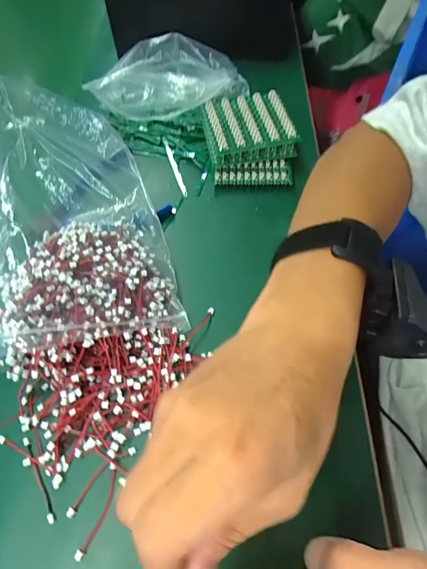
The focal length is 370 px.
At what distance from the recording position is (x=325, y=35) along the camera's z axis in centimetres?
93.1

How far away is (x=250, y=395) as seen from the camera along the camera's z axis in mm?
140

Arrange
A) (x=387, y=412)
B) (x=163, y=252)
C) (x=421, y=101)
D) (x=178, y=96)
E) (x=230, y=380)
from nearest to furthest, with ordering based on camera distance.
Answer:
(x=230, y=380)
(x=421, y=101)
(x=163, y=252)
(x=387, y=412)
(x=178, y=96)

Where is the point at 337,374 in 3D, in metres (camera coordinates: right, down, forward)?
(0.056, 0.040, 0.165)

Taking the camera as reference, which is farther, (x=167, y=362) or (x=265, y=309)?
(x=167, y=362)

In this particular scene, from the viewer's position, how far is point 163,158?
16.22 inches

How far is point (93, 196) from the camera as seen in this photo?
1.025ft

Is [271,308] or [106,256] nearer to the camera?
[271,308]

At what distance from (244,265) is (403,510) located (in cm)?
27.2

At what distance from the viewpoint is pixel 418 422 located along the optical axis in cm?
36.6

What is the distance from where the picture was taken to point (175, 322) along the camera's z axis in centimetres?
29.7

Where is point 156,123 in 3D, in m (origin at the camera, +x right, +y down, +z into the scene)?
(-0.066, -0.185, 0.420)

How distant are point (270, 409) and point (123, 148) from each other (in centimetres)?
31.7

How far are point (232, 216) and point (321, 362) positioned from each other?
22.9 cm

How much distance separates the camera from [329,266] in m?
0.20

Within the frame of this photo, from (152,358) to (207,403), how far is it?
0.502 feet

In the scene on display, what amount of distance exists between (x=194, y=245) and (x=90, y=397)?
166 millimetres

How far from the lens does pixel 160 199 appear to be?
15.22 inches

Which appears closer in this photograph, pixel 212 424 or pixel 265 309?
pixel 212 424

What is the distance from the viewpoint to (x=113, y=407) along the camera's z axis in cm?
26.2

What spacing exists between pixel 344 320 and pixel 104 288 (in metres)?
0.18

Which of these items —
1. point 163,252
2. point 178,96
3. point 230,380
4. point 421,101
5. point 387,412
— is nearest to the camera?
point 230,380

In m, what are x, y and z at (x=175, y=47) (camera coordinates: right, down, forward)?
(-0.042, -0.263, 0.406)
